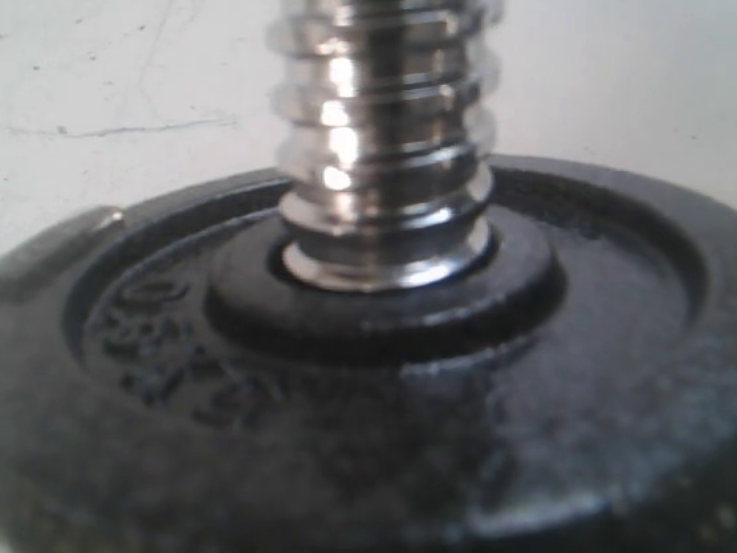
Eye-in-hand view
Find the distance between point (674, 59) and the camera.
Its depth is about 17.8 centimeters.
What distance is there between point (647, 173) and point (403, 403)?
I'd say 13.8 centimeters.
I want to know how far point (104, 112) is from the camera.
Approximately 17.4 centimeters.
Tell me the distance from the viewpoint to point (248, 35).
It's roughly 17.5 centimeters from the lens.
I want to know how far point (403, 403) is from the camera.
I'd say 7.2 centimeters.
